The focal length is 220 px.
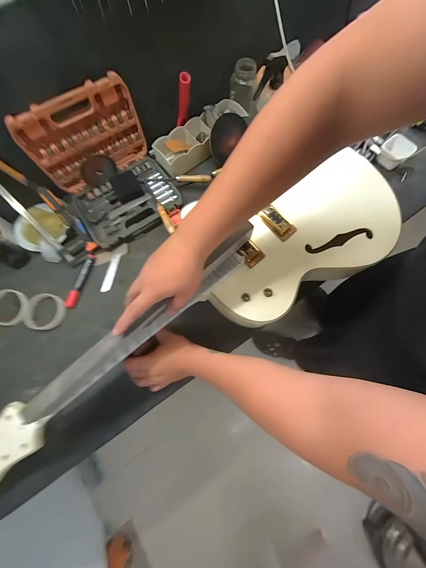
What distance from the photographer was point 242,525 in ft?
3.679

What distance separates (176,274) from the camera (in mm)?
324

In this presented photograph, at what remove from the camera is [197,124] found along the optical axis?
0.612 meters

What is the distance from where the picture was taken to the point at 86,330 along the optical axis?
0.520m

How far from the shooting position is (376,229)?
18.69 inches

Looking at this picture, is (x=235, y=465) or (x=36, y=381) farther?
(x=235, y=465)

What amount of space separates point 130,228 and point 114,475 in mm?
1228

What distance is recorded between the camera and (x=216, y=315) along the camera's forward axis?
1.841 feet

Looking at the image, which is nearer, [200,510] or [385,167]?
[385,167]

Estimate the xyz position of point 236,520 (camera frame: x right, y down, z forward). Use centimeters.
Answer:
(11.9, 120.3, 112.4)

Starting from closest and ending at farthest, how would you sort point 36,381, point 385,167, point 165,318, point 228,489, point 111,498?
point 165,318 < point 36,381 < point 385,167 < point 111,498 < point 228,489

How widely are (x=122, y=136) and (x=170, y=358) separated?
54.7 centimetres

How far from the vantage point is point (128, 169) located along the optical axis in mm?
611

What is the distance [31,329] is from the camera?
1.678ft

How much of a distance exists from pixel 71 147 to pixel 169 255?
421 millimetres

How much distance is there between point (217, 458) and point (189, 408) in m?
0.305

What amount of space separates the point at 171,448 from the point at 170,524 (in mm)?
296

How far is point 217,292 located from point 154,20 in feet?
1.739

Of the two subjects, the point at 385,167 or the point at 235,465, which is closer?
the point at 385,167

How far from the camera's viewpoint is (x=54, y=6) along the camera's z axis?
35.2cm

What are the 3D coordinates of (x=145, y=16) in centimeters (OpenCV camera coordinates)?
(-12.4, -49.3, 40.7)

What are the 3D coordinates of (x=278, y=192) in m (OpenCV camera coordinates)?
(0.092, -0.129, 0.312)

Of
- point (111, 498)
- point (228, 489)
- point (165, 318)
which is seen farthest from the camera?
point (228, 489)
